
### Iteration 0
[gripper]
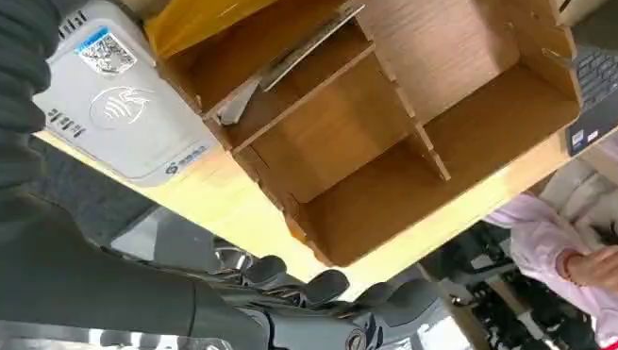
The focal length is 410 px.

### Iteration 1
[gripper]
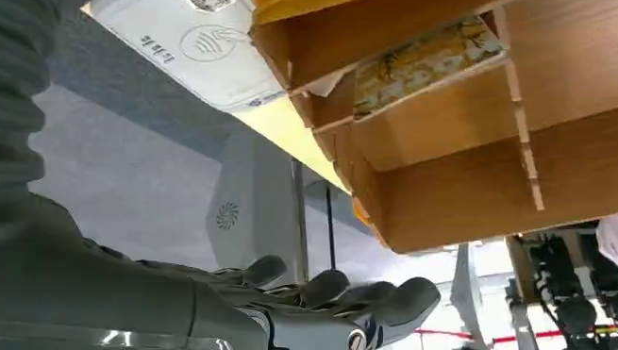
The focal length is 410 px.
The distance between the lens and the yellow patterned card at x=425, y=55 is 0.157 m.
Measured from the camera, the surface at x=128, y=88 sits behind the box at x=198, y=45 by 1.219 m.
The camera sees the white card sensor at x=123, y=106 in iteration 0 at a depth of 0.259 m.
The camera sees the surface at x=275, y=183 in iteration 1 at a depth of 1.329 m.
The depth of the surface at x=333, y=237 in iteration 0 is 0.288 m.
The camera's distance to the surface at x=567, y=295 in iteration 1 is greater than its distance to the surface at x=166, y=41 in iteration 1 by 1.370 m.
